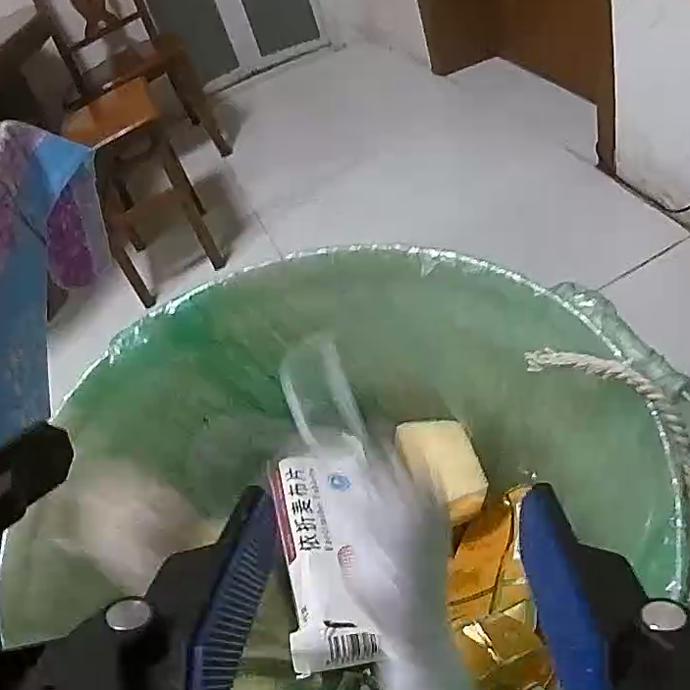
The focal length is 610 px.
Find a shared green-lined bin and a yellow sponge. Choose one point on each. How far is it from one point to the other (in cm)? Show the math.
Shared green-lined bin: at (183, 417), depth: about 27.2 cm
Yellow sponge: at (434, 448), depth: about 27.5 cm
Gap in the image plane: about 11.9 cm
Depth gap = 27.5 - 27.2 = 0.3 cm
Total distance = sqrt(gap in the image plane^2 + depth gap^2) = sqrt(11.9^2 + 0.3^2) = 11.9 cm
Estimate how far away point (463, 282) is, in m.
0.23
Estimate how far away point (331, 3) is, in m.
2.17
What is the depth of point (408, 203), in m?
1.48
